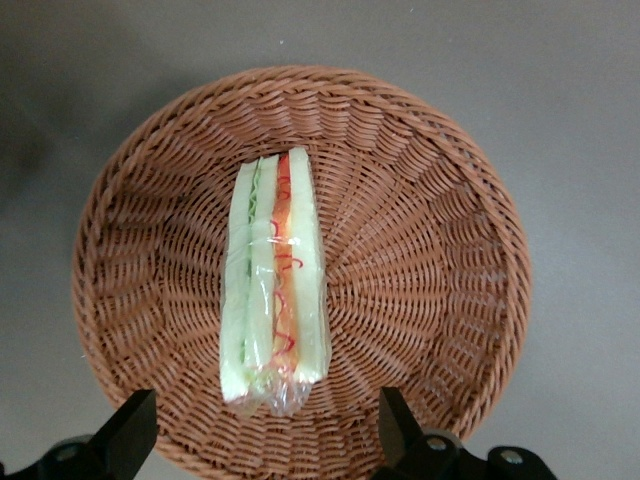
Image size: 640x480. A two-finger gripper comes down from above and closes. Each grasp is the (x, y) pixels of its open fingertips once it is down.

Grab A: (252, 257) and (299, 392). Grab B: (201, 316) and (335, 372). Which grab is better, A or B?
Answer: B

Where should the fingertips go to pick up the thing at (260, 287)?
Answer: [[190, 329], [359, 311]]

